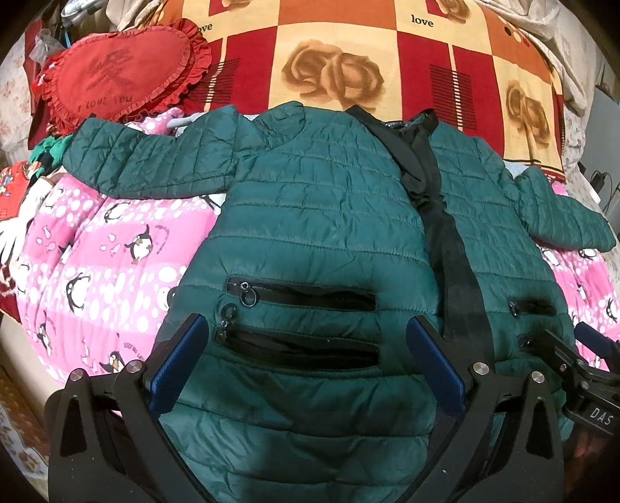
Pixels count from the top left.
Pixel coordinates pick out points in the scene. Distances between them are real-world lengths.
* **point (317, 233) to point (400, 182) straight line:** 16.0 centimeters.
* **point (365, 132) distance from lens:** 34.2 centimeters.
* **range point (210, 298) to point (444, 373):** 15.7 centimeters.
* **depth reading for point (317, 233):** 20.9 centimeters.
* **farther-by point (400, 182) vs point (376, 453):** 18.3 centimeters.
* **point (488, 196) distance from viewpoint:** 29.0 centimeters.
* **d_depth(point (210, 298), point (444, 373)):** 9.8 centimeters.
